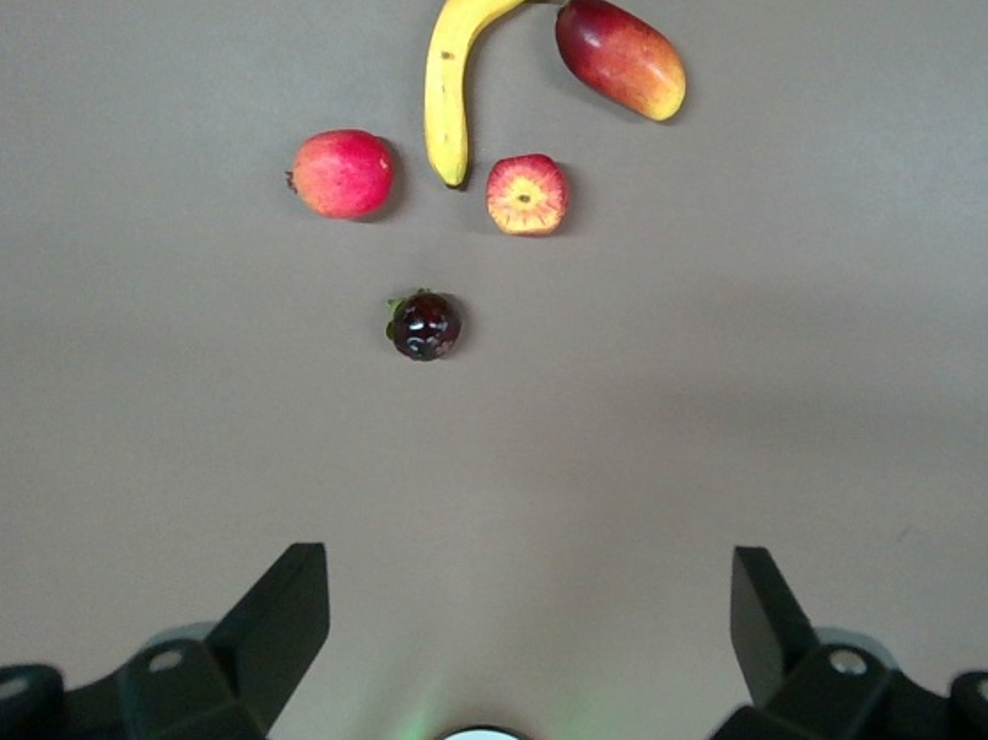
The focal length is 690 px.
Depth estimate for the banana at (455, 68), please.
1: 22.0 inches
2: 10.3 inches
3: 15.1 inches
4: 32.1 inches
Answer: 1
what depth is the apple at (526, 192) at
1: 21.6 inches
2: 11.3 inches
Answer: 1
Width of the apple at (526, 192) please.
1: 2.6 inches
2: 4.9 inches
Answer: 1
